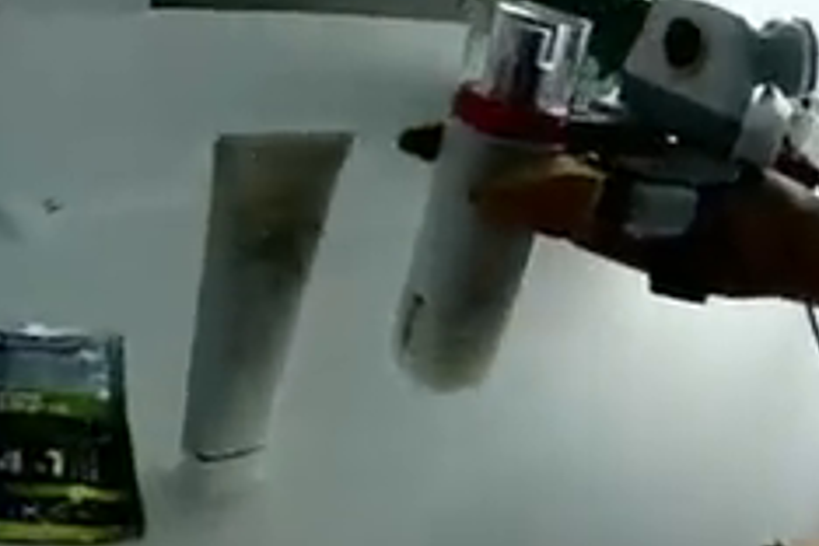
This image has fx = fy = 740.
Sliding the white tube away from the dark green packet at (19, 428)? Push it left or right, as the camera sees it?
right
If the photo were rotated 180 degrees, would the white bottle at (463, 260) be to the right or left of the white tube?
left
Someone behind the camera has a finger on the white bottle at (463, 260). Should I tell them to slide it right or left to reach the dark green packet at (19, 428)?
left
Sorting the dark green packet at (19, 428) and the white bottle at (463, 260) by pixel row counted from the top, largest first, which ends up first in the list: the dark green packet at (19, 428) or the white bottle at (463, 260)?
the dark green packet
Trimming the picture strip by strip from its top, does the dark green packet at (19, 428) survive longer than the white tube?
yes
